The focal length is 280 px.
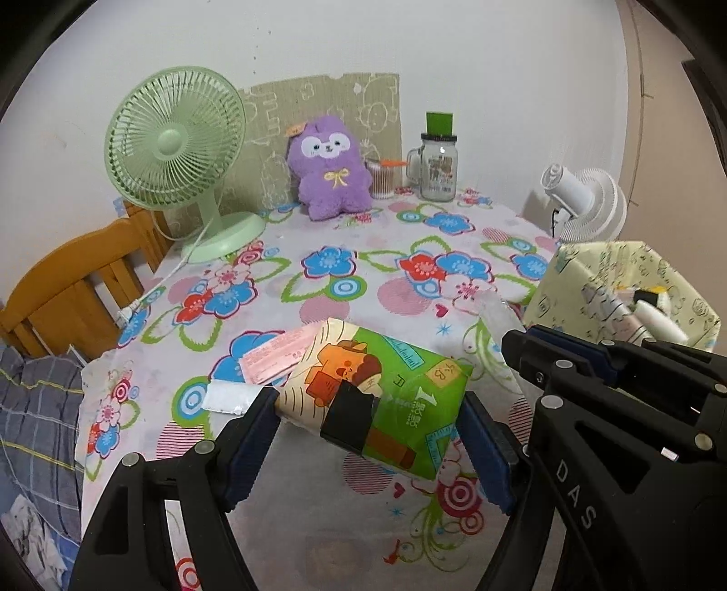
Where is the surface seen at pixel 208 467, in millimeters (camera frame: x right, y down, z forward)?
(-46, 43, 63)

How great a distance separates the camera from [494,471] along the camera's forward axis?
0.219 feet

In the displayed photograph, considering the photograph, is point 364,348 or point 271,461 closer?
point 364,348

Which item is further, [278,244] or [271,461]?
[278,244]

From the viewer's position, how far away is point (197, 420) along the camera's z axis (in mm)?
198

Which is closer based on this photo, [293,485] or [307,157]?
[293,485]

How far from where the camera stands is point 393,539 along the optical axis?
0.132 m

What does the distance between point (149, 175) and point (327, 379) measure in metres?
0.379

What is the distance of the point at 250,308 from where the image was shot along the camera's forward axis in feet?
1.005

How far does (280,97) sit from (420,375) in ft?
1.933

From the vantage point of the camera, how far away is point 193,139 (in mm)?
257

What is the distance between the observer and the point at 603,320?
13.9 centimetres

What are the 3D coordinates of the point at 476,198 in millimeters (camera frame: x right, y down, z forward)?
(242, -261, 541)

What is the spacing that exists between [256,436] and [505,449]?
8.1cm

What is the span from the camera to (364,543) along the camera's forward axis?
13.1 cm

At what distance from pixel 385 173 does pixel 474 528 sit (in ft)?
1.862

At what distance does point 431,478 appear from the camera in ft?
0.288
